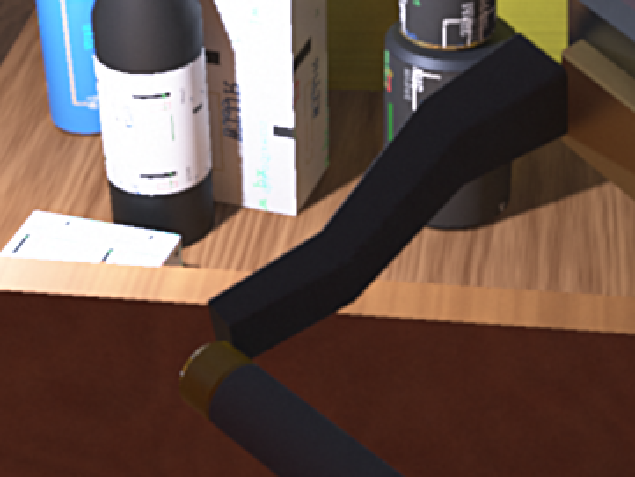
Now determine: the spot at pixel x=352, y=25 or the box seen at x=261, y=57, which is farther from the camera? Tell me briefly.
The spot at pixel x=352, y=25, it's more distant.
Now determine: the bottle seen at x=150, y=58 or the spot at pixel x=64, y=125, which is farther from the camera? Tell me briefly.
The spot at pixel x=64, y=125, it's more distant.
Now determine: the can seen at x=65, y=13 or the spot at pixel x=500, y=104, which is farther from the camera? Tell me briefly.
The can seen at x=65, y=13, it's more distant.
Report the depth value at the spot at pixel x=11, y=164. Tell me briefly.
It's 101.0 cm away.
